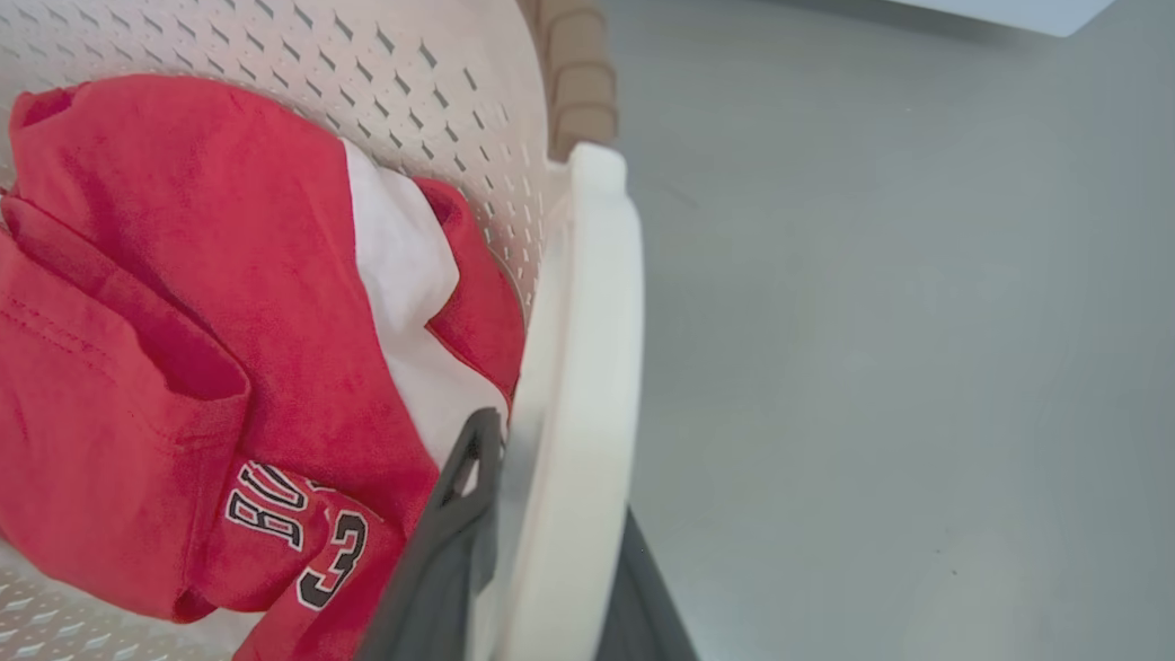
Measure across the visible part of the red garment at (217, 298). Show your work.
Physical span ≈ 15.3 cm
Opposite edges: (75, 584), (306, 122)
Apparent span = √((306 - 75)² + (584 - 122)²) = 517 px
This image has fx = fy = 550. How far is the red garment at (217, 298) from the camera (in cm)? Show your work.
Depth = focal length · physical span / apparent span = 550 · 15.3 / 517 = 16.3 cm
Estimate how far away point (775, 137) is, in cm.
22.8
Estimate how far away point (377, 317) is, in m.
0.161
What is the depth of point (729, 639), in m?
0.219
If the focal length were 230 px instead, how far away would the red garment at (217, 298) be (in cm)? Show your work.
Depth = focal length · physical span / apparent span = 230 · 15.3 / 517 = 6.8 cm
